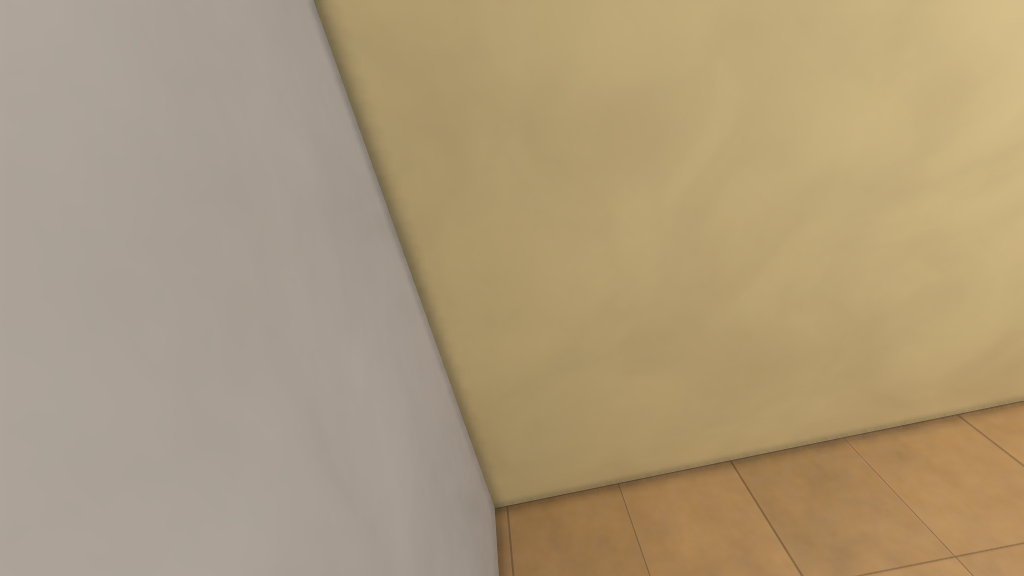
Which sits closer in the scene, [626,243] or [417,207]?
[417,207]

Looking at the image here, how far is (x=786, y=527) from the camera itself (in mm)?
1166

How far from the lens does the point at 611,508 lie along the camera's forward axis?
1.298 meters

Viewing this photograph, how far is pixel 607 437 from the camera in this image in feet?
4.087

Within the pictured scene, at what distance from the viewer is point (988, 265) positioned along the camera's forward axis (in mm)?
1056

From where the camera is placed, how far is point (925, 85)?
819 mm

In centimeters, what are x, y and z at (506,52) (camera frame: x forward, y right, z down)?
(72.6, -0.9, -39.7)

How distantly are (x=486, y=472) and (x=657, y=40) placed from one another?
1.156 m

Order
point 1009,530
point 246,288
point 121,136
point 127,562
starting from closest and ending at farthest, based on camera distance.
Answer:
1. point 127,562
2. point 121,136
3. point 246,288
4. point 1009,530

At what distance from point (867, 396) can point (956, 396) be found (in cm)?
30.4

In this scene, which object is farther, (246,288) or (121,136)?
(246,288)

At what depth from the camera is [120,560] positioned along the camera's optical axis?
211mm

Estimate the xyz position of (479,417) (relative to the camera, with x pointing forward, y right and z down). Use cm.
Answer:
(115.6, -8.7, 34.8)

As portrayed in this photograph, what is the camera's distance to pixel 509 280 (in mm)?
950

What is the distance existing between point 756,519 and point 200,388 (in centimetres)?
139.8

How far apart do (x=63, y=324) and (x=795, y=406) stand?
4.968 ft

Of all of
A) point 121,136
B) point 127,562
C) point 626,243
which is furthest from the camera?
point 626,243

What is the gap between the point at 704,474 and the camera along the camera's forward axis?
1334mm

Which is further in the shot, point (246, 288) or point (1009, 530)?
point (1009, 530)

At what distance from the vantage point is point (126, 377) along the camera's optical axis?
234mm

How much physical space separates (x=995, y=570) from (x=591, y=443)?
95.6 cm

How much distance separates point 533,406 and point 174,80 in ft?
3.304

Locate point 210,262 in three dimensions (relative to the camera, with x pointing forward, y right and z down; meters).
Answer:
(0.317, -0.222, -0.019)
